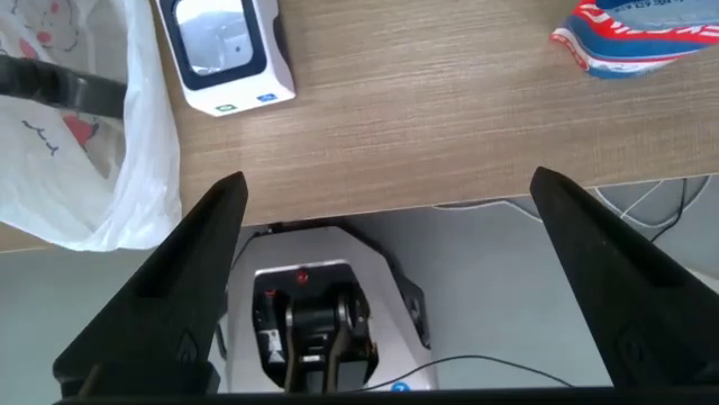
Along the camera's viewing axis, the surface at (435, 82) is thirty-six centimetres out.
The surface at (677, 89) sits thirty-three centimetres from the camera.
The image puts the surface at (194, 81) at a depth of thirty-three centimetres.
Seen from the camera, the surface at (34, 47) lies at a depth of forty centimetres.
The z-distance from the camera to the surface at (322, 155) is thirty-eight centimetres.
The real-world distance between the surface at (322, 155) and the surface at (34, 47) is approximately thirty-four centimetres.
